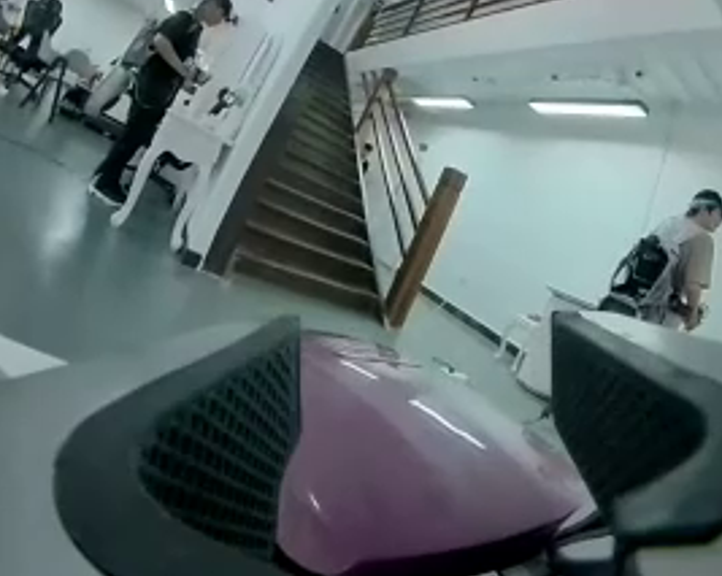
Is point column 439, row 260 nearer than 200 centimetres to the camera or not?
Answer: no
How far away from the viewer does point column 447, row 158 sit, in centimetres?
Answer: 499.2 centimetres.
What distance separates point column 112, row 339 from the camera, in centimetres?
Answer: I'd say 150.0 centimetres.
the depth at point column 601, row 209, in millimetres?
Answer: That's 3158 millimetres.
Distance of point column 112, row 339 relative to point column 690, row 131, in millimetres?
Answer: Looks like 3924 millimetres.
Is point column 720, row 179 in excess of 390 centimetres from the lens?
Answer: no
